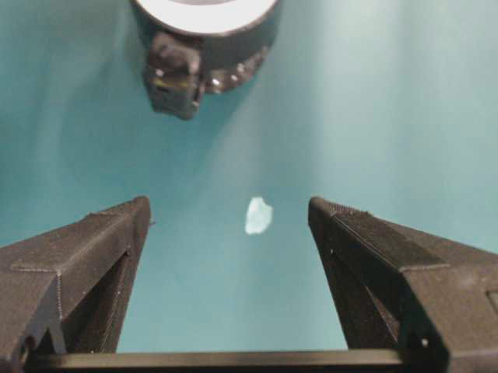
**Please work out how wide the small white scrap at [258, 217] is. In inches, please.**
0.5

**Okay, and how long is the small white scrap at [258, 217]? In inches, please.**
0.7

